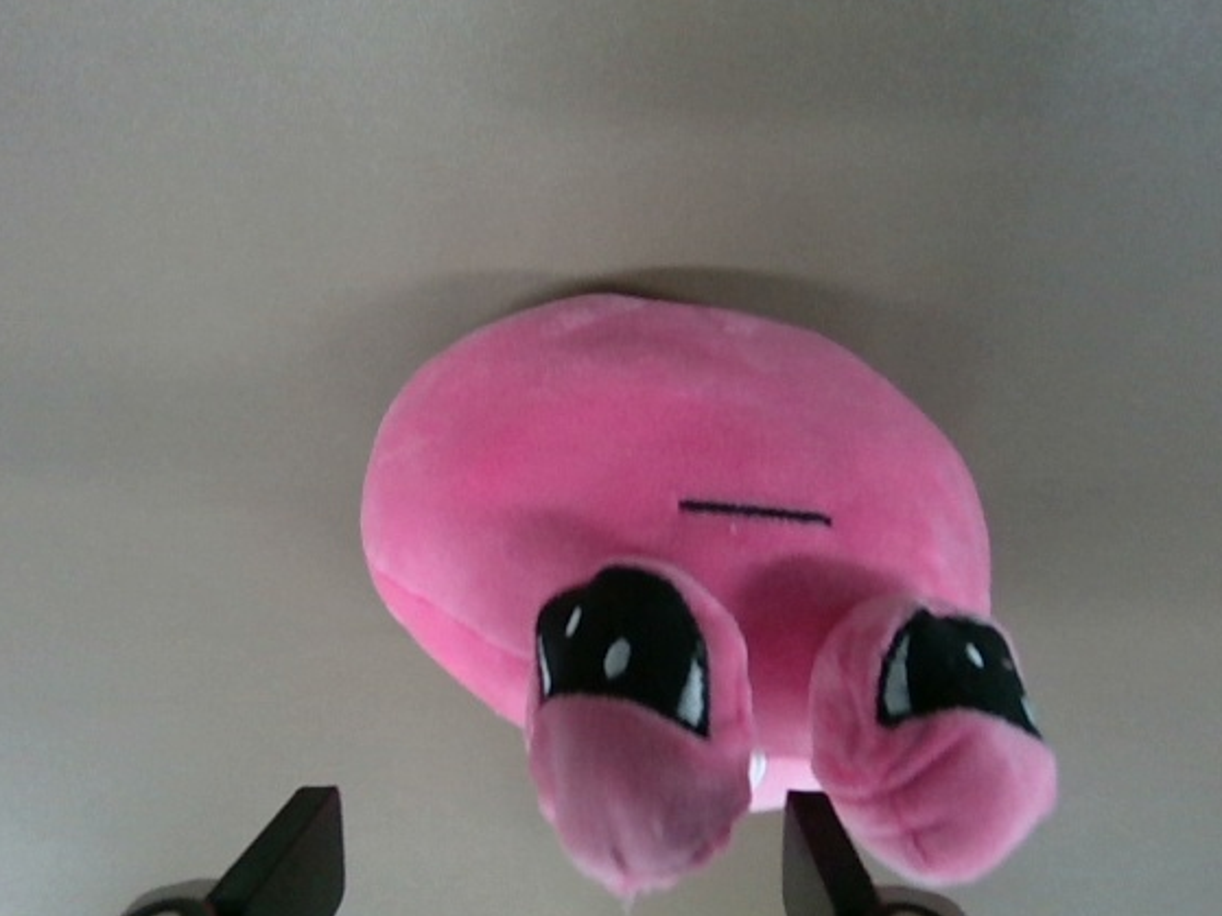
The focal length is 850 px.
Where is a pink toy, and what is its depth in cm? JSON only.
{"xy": [663, 527], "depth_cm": 18.8}
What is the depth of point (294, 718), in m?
0.388
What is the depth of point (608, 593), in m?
0.167
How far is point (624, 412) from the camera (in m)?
0.204
